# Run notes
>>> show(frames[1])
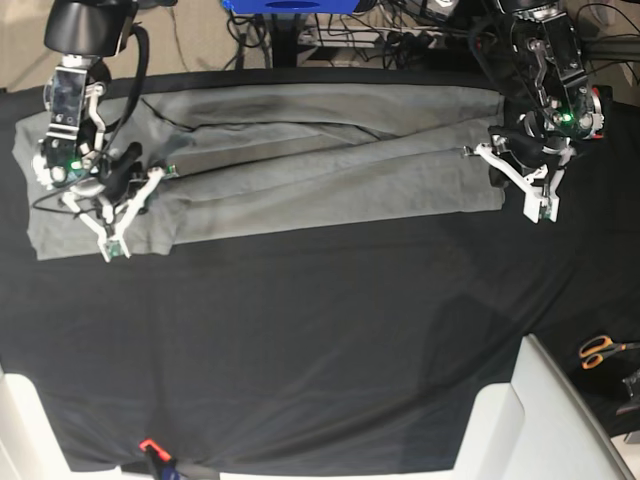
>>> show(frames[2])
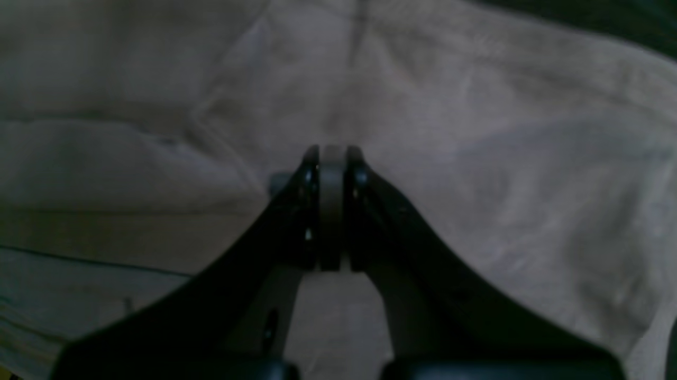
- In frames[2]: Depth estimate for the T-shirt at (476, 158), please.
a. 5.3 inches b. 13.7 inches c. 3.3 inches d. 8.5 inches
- a
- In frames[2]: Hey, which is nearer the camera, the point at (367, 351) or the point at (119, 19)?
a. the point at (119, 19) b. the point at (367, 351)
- a
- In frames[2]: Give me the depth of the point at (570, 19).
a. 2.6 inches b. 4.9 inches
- b
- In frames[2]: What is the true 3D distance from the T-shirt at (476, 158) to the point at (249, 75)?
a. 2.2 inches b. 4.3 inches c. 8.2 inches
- b
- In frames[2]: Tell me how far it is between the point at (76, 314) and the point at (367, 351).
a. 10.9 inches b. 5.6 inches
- b
